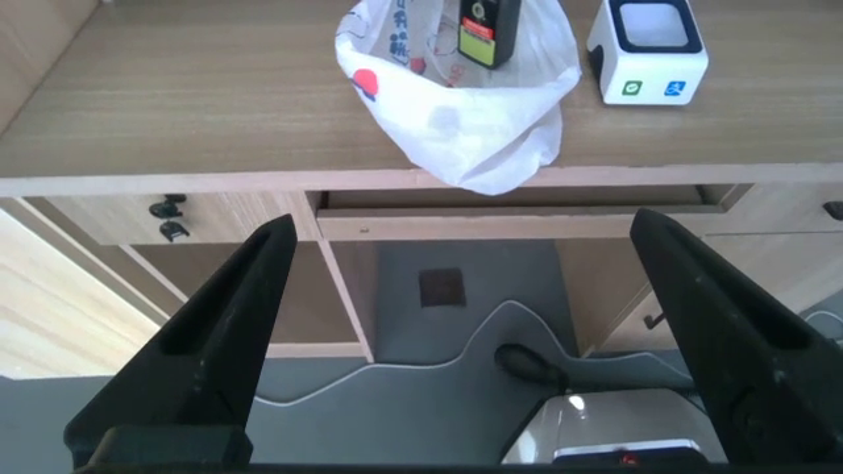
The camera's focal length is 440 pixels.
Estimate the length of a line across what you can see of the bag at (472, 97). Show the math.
True span ≈ 19.5 cm
Opposite edges: (361, 97), (561, 97)
Span in pixels = 561 − 361 = 200 px
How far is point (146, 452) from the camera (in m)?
0.064
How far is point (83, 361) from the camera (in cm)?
93.9
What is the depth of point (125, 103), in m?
0.486
